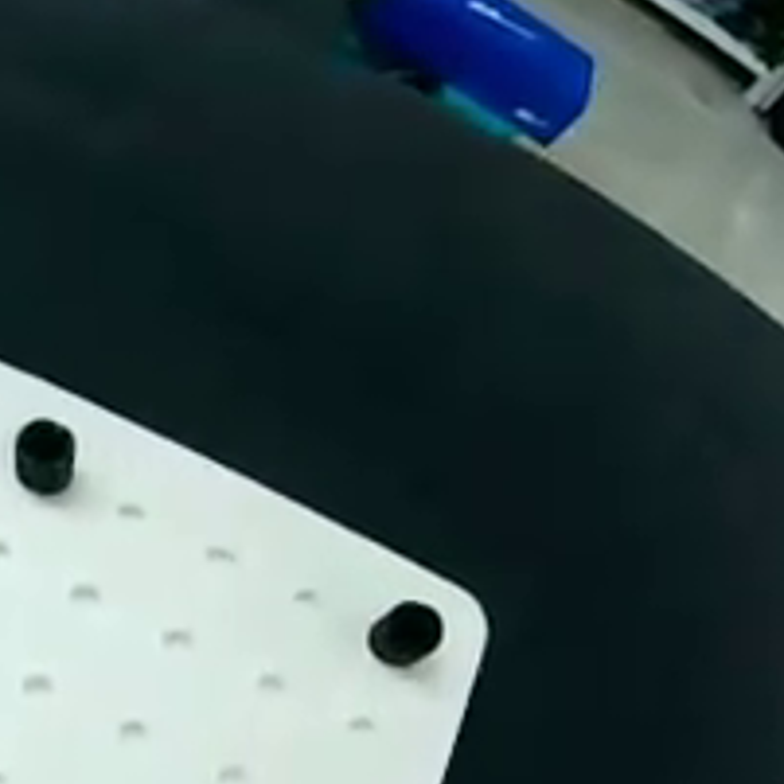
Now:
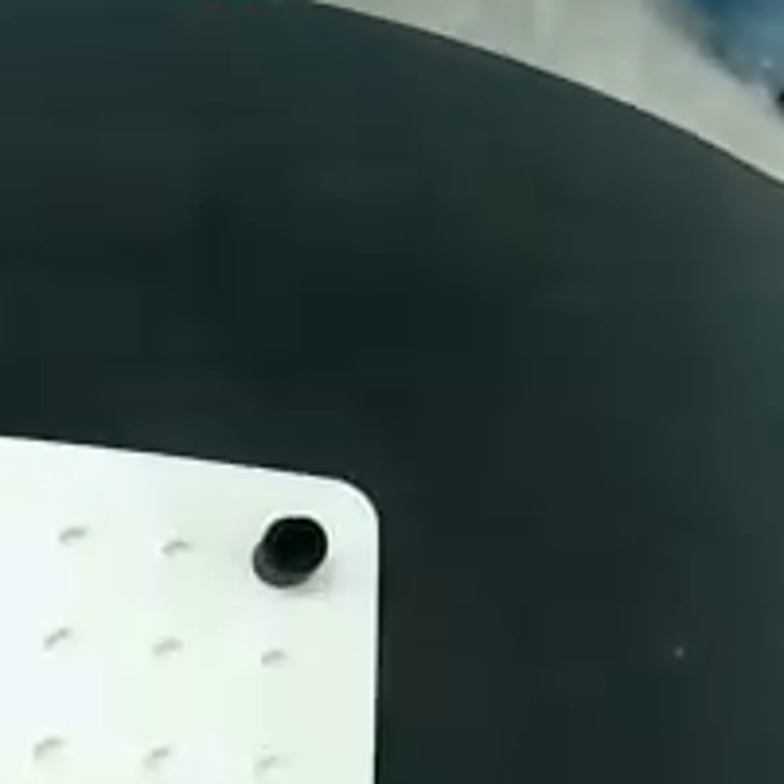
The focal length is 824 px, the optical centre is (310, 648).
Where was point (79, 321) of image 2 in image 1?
[276, 375]
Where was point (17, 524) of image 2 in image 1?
[172, 526]
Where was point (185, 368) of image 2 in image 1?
[356, 448]
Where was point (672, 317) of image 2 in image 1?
out of view
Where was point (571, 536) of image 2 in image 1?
[647, 708]
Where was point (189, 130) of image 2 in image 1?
[415, 243]
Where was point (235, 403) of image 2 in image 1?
[391, 494]
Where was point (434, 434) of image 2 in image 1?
[554, 580]
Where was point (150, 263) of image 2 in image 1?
[351, 347]
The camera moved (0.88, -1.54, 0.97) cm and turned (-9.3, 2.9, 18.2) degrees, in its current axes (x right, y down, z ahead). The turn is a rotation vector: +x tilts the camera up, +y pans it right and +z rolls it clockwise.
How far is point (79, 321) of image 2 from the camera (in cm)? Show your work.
In image 1: (276, 375)
Lens distortion: too large to triangulate
Depth ~ 16.8 cm
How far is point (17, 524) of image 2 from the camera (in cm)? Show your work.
In image 1: (172, 526)
Lens distortion: too large to triangulate
Depth ~ 14.6 cm
